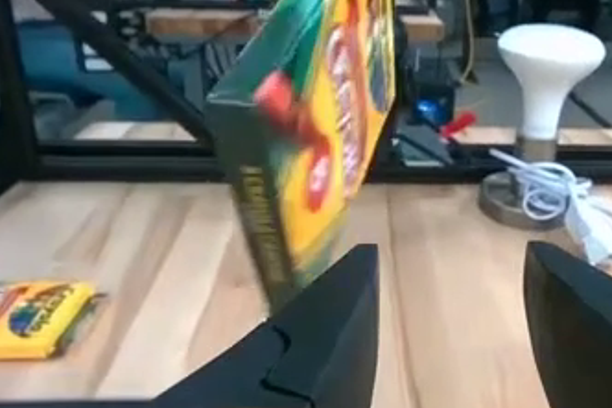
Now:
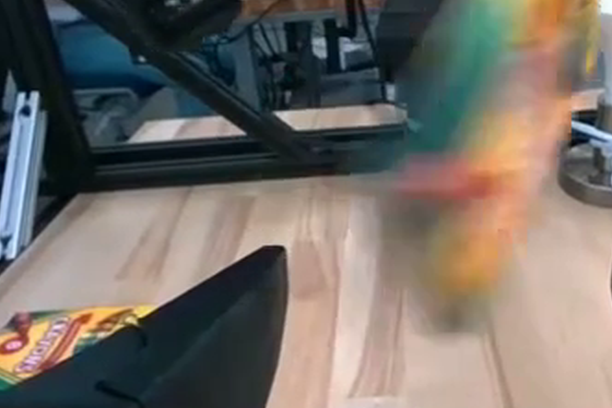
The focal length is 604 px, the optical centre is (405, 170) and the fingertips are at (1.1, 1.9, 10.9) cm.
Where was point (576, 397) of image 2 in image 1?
[469, 375]
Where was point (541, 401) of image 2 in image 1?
[439, 377]
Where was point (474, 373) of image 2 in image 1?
[384, 352]
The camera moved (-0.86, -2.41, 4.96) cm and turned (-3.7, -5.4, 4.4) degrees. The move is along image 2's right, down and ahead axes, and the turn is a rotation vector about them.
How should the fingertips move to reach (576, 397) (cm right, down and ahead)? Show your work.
In image 1: (469, 375)
Lens distortion: small
Corrected for the turn = (469, 375) rotated by (3.7, 5.4, -4.4) degrees = (540, 328)
Parallax in y = 328 - 397 = -69 px
Pixels from centre = 328 - 170 = 158 px
Depth = (focal length * move down - pixels from centre * move ahead) / parallax = (604 * (-2.41) - 158 * 4.96) / (-69) = (-1455.64 - 783.68) / (-69) = -2239.32 / (-69) = 32.5 cm
Right of the camera = (x - centre x) * depth / focal length = (576 - 405) * 32.5 / 604 = 9.2 cm
Down from the camera = (y - centre y) * depth / focal length = (397 - 170) * 32.5 / 604 = 12.2 cm
Offset = (right, down, depth) - fingertips = (9.2, 12.2, 32.5) - (1.1, 1.9, 10.9) = (8.1, 10.3, 21.6) cm
Would closing now pinch that exact spot? no
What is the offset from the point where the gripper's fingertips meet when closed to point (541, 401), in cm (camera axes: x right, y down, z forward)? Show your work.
In image 1: (439, 377)
Lens distortion: small
Corrected for the turn = (439, 377) rotated by (3.7, 5.4, -4.4) degrees = (510, 331)
Parallax in y = 331 - 401 = -70 px
Pixels from centre = 331 - 170 = 161 px
Depth = (focal length * move down - pixels from centre * move ahead) / parallax = (604 * (-2.41) - 161 * 4.96) / (-70) = (-1455.64 - 798.56) / (-70) = -2254.2 / (-70) = 32.2 cm
Right of the camera = (x - centre x) * depth / focal length = (541 - 405) * 32.2 / 604 = 7.3 cm
Down from the camera = (y - centre y) * depth / focal length = (401 - 170) * 32.2 / 604 = 12.3 cm
Offset = (right, down, depth) - fingertips = (7.3, 12.3, 32.2) - (1.1, 1.9, 10.9) = (6.2, 10.4, 21.3) cm
Would closing now pinch that exact spot? no
